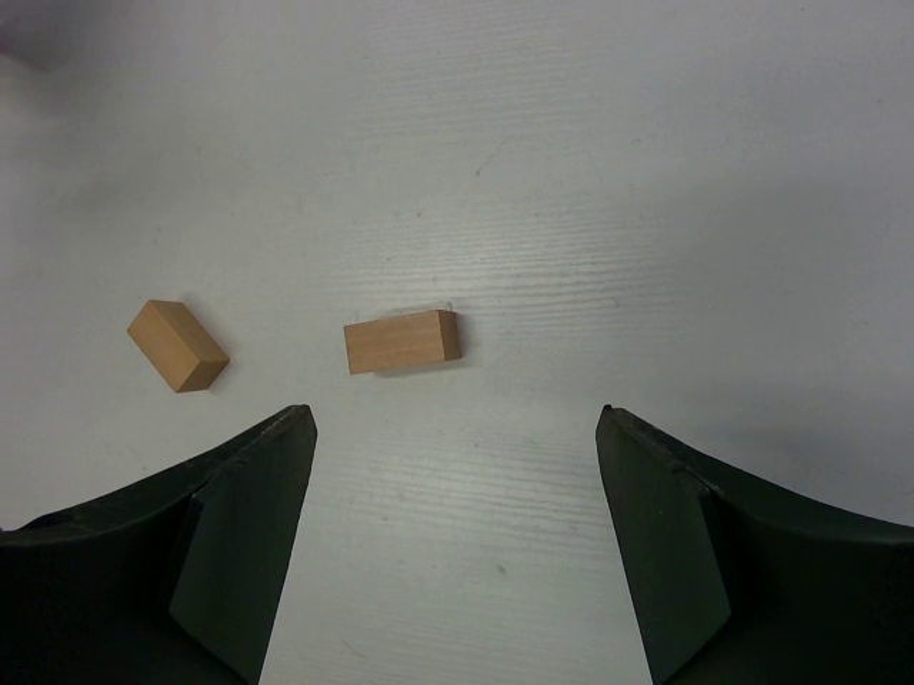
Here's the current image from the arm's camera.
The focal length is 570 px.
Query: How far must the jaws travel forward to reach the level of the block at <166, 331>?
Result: 0.121 m
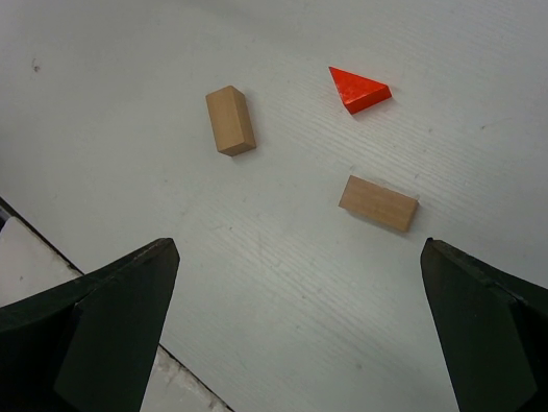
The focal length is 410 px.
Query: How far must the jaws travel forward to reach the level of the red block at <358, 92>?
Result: 0.165 m
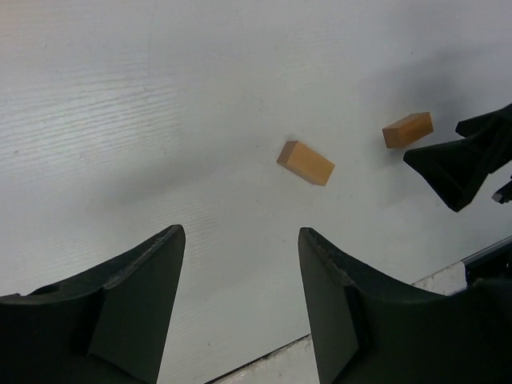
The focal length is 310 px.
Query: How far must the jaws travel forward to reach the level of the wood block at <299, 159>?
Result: 0.138 m
